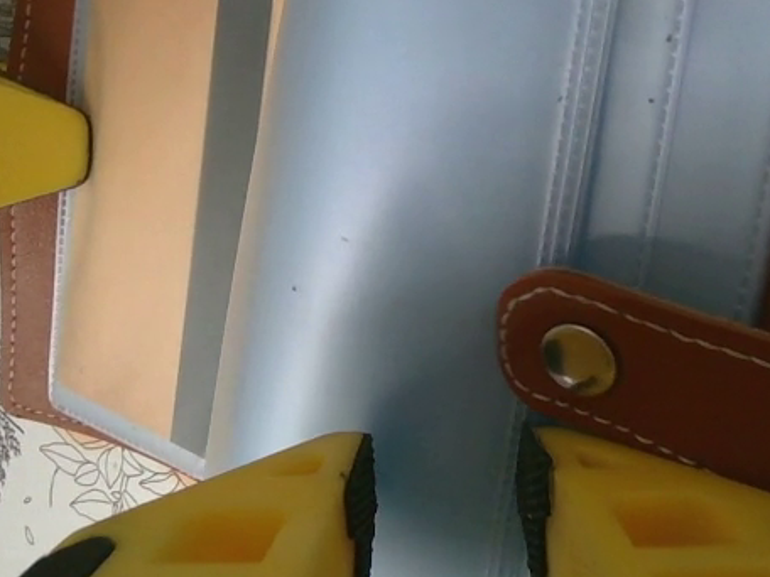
In which lateral direction, left or right, does the metal snap near column 580, row 361 sit relative to the gripper?

Going by the photo, right.

The brown leather cover near column 39, row 49 - right of the hand or not? Yes or no?

no

Estimate the vertical offset, in the end effector's frame, from the end-effector axis to the metal snap near column 580, row 361. Roughly is fine.

1 inch up.

How far should I advance the hand so its fingertips are level with the brown leather cover near column 39, row 49? Roughly is fine.

About 3 inches, forward only.

